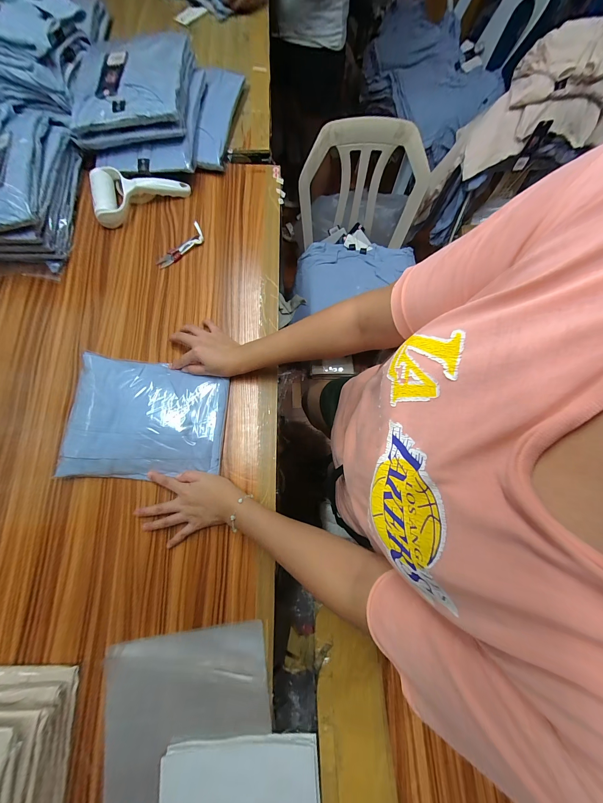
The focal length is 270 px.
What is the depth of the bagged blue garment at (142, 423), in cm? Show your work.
Opposite edges: (68, 418), (226, 418)
Real size ≈ 26.7 cm
Size in the image = 226 - 68 = 158 px
Depth = focal length · real size / size in the image = 270 · 26.7 / 158 = 45.6 cm
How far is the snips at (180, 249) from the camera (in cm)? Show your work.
Opposite edges: (199, 225), (159, 268)
Real size ≈ 12.2 cm
Size in the image = √((199 - 159)² + (268 - 225)²) = 59 px
Depth = focal length · real size / size in the image = 270 · 12.2 / 59 = 55.8 cm
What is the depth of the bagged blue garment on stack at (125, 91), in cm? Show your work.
Opposite edges: (71, 91), (188, 91)
Real size ≈ 23.1 cm
Size in the image = 188 - 71 = 117 px
Depth = focal length · real size / size in the image = 270 · 23.1 / 117 = 53.3 cm
